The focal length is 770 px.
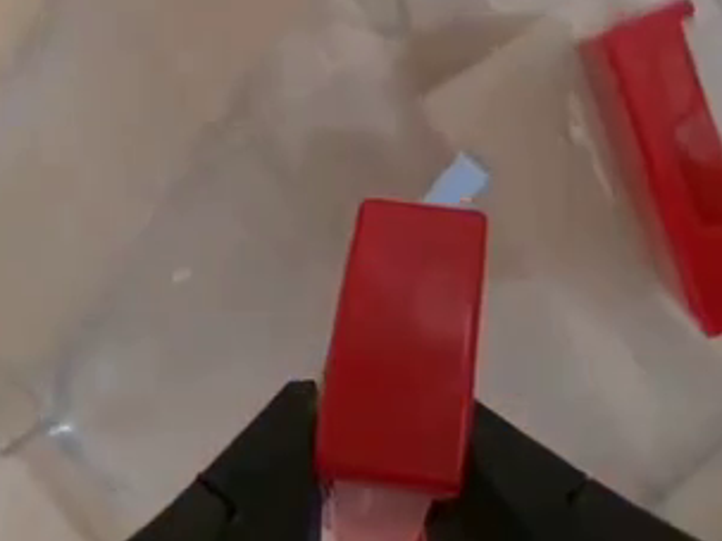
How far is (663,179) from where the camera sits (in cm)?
14.7

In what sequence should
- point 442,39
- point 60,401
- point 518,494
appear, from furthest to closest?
point 60,401
point 442,39
point 518,494

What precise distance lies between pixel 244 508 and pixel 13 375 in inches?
7.02

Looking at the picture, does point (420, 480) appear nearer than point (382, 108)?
Yes

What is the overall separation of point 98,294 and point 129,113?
0.051 meters

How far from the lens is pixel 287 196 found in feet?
0.639

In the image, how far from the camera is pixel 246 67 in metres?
0.189

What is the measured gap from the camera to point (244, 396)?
8.24 inches

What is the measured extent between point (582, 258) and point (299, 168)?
72 millimetres

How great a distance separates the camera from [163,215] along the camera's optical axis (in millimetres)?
201

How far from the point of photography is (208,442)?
0.214 m

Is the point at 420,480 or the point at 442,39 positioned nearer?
the point at 420,480

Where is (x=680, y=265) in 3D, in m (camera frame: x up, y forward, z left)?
(0.001, 0.154, -0.061)

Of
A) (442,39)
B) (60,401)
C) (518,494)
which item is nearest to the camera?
(518,494)

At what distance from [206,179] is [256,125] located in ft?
0.064

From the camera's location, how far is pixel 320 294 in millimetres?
199

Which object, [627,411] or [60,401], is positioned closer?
[627,411]

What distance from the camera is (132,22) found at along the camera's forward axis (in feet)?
0.625

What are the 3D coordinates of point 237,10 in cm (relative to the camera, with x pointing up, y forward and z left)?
(6.3, 18.6, 3.0)

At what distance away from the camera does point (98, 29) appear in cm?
19.2

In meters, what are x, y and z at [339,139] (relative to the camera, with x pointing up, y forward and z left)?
(0.032, 0.189, 0.006)

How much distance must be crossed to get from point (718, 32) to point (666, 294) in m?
0.059

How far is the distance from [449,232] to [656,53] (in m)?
0.076
